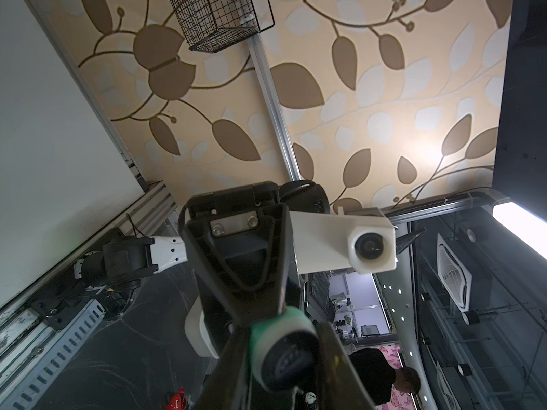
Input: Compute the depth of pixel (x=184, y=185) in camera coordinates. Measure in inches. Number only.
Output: 28.4
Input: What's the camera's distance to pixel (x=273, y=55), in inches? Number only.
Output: 20.5
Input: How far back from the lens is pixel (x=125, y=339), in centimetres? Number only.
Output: 50.0
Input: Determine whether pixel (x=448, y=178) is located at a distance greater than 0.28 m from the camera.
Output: yes
